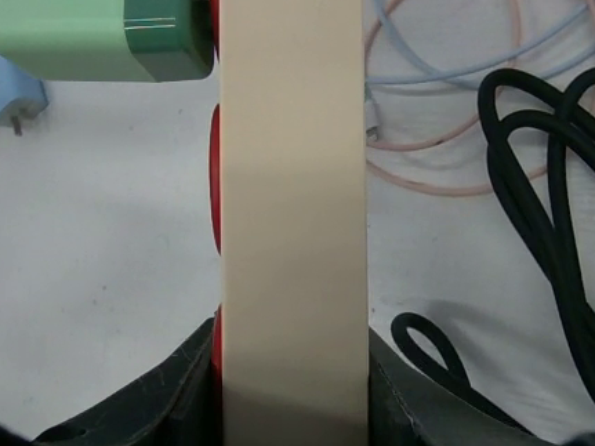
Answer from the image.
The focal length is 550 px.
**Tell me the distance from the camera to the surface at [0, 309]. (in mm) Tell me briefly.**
Roughly 440 mm.

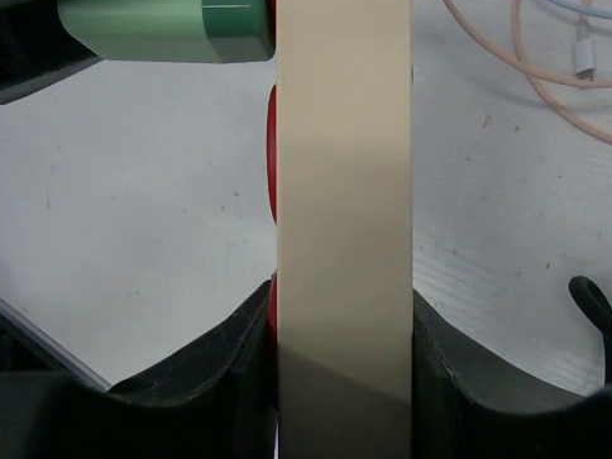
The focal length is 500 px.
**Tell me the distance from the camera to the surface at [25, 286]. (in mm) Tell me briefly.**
Roughly 501 mm.

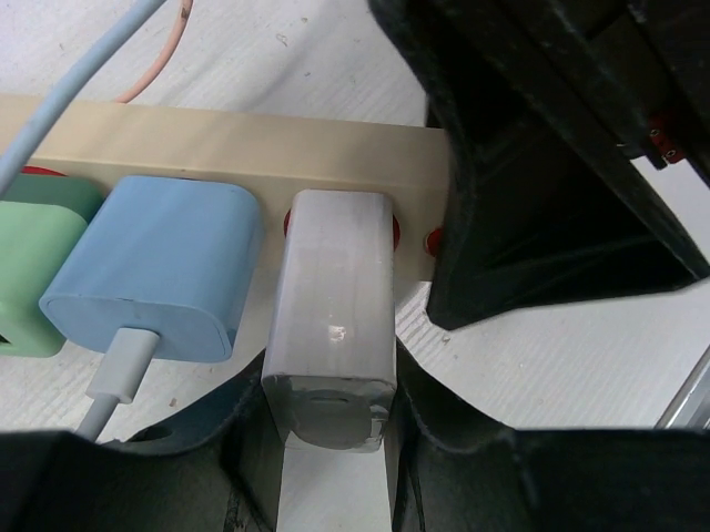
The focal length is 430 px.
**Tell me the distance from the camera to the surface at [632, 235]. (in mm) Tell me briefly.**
Roughly 105 mm.

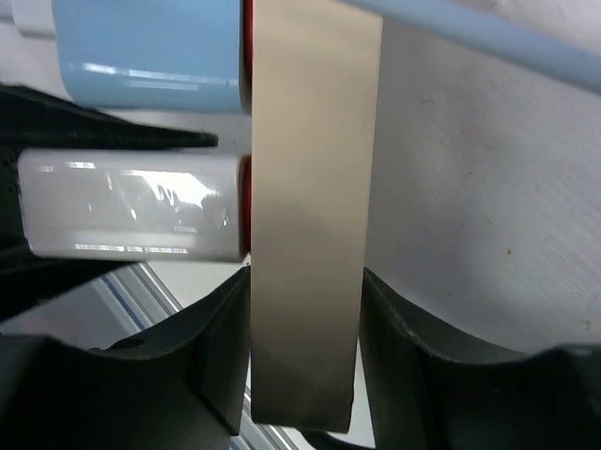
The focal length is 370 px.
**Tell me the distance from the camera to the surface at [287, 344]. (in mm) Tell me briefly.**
Roughly 105 mm.

